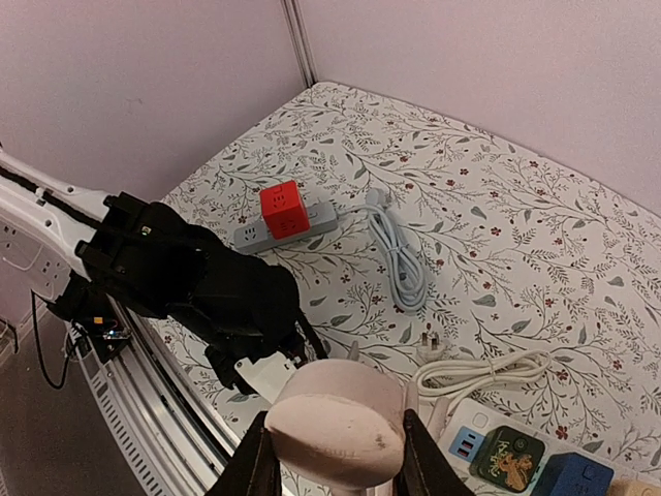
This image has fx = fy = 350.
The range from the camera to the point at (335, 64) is 0.831 m.
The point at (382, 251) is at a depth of 0.534 m.
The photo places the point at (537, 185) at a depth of 0.551 m.
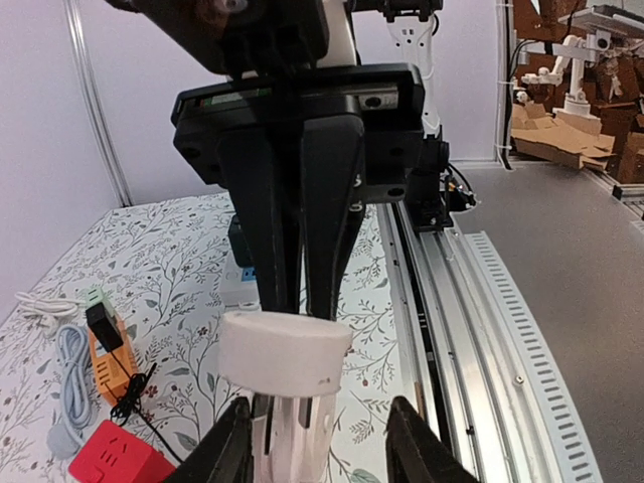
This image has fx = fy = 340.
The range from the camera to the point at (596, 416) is 0.225 m.
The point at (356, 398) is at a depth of 0.307 m.
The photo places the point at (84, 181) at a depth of 0.733 m.
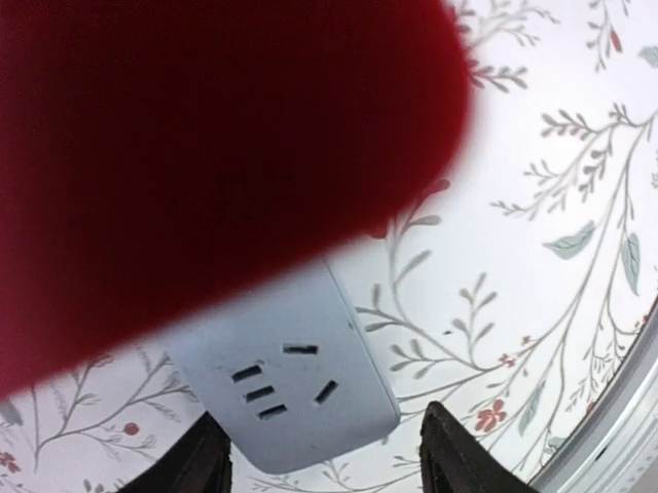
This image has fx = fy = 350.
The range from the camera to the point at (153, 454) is 0.108 m.
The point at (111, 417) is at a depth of 0.104 m.
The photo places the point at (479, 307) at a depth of 0.109 m.
